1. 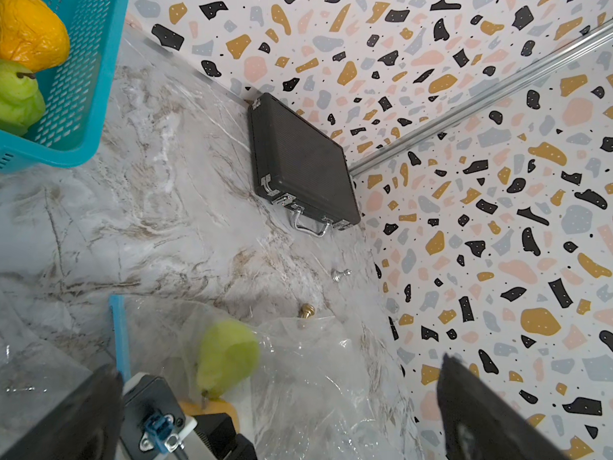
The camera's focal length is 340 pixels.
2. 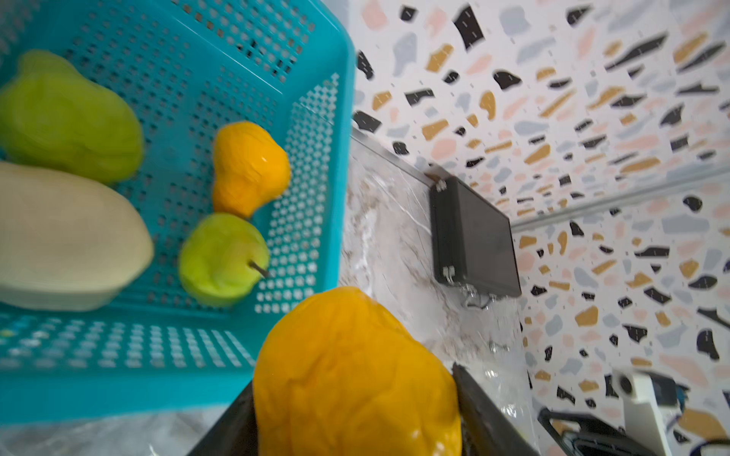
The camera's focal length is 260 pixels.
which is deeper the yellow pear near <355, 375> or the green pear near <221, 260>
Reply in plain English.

It would be the green pear.

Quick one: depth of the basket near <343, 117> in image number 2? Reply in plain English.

It's about 26.1 cm away.

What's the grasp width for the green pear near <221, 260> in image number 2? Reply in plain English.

roughly 6.6 cm

